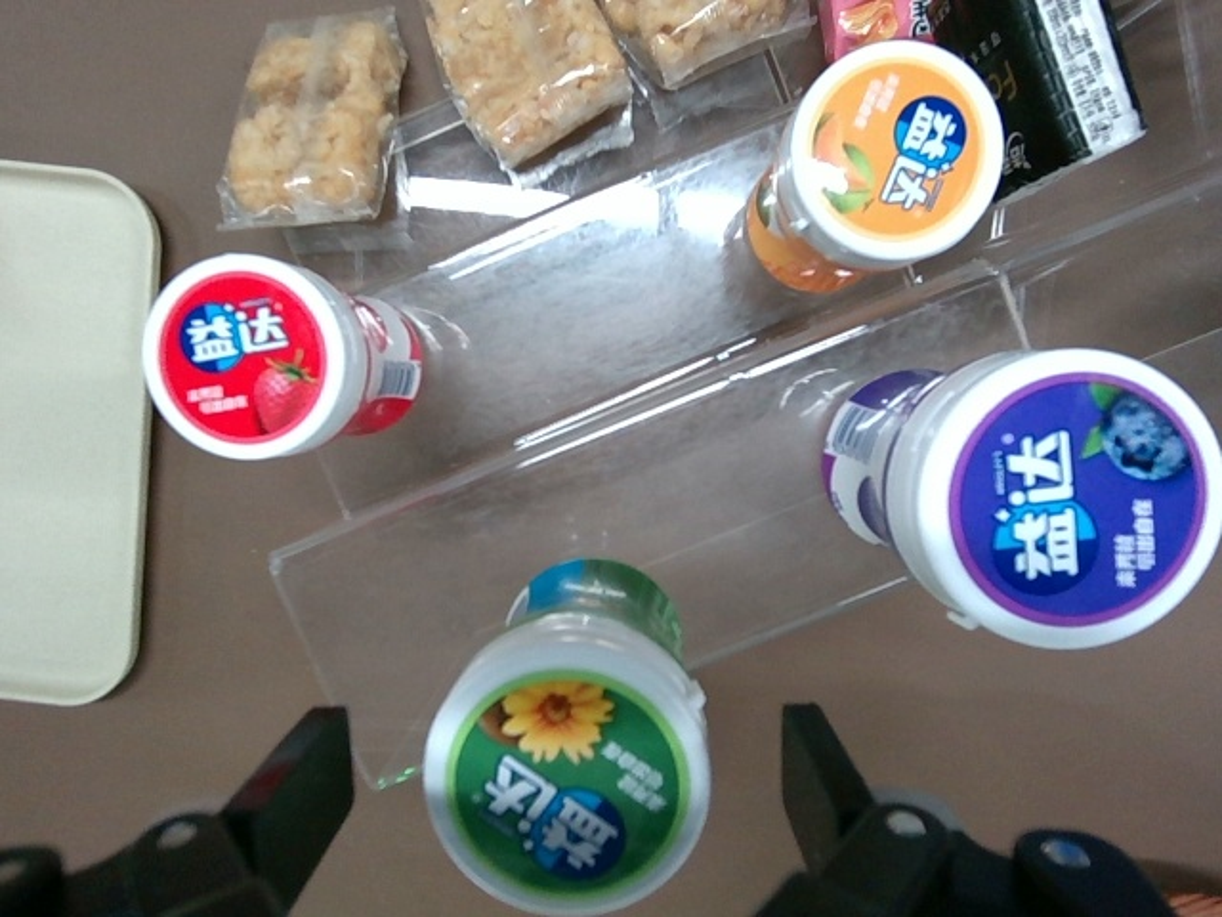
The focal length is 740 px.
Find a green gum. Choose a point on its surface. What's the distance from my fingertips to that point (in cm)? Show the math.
Where the fingertips would meet: at (573, 712), depth: about 15.5 cm
Green gum: at (568, 768), depth: about 13.5 cm
Ahead = object depth - fingertip depth = 13.5 - 15.5 = -2.0 cm
Right of the fingertips: about 0.0 cm
Down from the fingertips: about 0.4 cm
Distance = sqrt(ahead^2 + right^2 + down^2) = sqrt((-2.0)^2 + 0.0^2 + 0.4^2) = 2.0 cm
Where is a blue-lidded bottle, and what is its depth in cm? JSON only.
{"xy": [1060, 497], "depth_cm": 12.9}
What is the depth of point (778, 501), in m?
0.216
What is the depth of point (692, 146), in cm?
34.6
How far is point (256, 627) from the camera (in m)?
0.376
